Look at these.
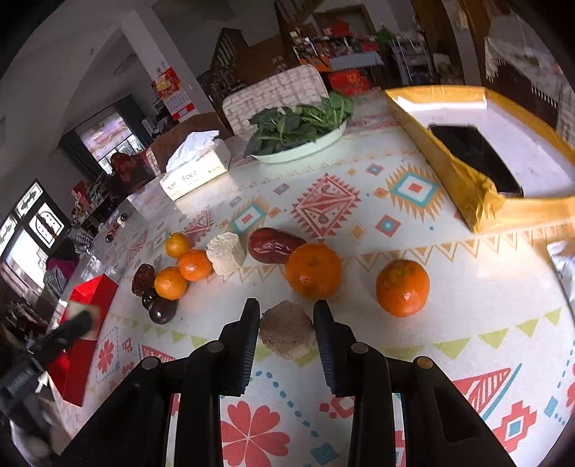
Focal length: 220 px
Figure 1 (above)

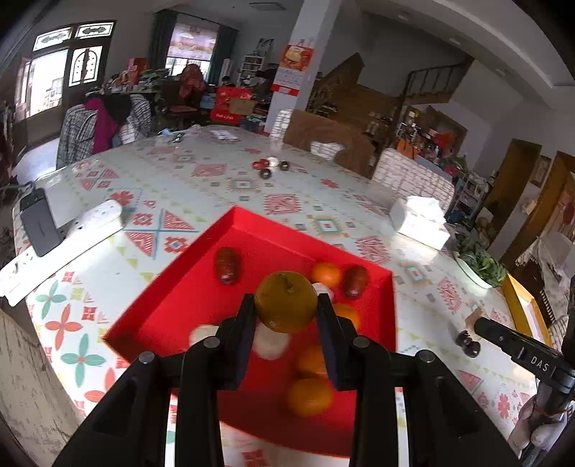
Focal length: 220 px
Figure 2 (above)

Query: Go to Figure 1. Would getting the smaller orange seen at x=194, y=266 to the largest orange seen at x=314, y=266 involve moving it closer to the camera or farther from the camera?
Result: Closer.
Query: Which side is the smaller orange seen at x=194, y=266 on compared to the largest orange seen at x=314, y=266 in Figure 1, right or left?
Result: Left.
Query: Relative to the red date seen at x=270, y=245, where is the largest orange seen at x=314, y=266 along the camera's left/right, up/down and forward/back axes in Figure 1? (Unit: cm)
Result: 3 centimeters to the right; 1 centimeter down; 4 centimeters back.
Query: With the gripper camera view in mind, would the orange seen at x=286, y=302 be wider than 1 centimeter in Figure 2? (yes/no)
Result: Yes.
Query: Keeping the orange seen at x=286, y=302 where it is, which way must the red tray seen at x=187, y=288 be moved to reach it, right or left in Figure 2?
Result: Right.
